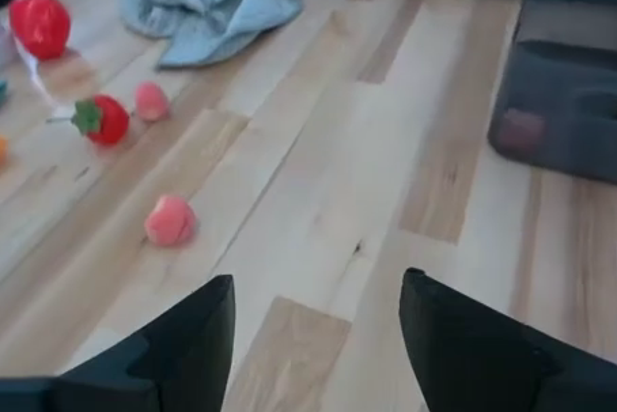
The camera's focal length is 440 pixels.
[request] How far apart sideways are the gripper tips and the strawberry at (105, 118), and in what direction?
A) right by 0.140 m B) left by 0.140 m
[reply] B) left by 0.140 m
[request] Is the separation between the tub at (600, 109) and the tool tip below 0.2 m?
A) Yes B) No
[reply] B) No
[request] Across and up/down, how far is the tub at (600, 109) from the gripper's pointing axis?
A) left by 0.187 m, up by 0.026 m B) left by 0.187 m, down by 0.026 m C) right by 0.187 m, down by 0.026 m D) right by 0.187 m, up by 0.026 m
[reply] D) right by 0.187 m, up by 0.026 m
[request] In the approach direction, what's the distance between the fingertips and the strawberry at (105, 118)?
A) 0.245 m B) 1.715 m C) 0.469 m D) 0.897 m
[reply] A) 0.245 m
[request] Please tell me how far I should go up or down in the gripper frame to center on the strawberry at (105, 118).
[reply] up by 0.010 m
